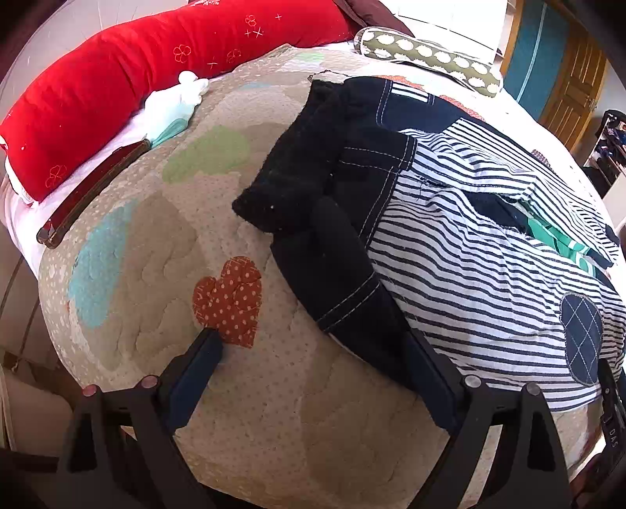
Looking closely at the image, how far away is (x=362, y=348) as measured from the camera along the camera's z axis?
0.343 ft

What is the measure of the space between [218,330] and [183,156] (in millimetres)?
164

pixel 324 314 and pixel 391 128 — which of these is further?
pixel 391 128

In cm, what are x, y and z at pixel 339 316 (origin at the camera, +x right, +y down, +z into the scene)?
(1.3, 2.4, 10.8)

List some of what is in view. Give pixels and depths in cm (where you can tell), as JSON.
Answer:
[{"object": "red bolster", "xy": [164, 70]}, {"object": "quilted bedspread", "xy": [164, 243], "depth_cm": 12.8}, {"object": "jacket sleeve", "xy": [340, 282], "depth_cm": 11.0}, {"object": "striped pants", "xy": [469, 250], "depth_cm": 12.9}]

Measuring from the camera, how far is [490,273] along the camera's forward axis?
121 mm

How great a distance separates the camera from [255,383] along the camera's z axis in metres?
0.098

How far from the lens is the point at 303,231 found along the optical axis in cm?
12.1

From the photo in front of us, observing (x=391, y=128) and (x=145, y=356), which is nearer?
(x=145, y=356)

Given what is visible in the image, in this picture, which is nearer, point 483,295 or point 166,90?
point 483,295

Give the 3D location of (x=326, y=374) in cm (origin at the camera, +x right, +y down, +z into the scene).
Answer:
(0.7, 5.0, 10.1)

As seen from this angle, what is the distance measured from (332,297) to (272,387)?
5.0 centimetres

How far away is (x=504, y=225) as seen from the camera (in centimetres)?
14.0

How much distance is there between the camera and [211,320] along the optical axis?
11.1 cm

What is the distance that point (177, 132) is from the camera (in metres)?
0.203

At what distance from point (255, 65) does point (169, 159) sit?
0.355 meters

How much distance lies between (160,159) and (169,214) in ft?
0.294

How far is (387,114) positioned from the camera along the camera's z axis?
18.1 centimetres
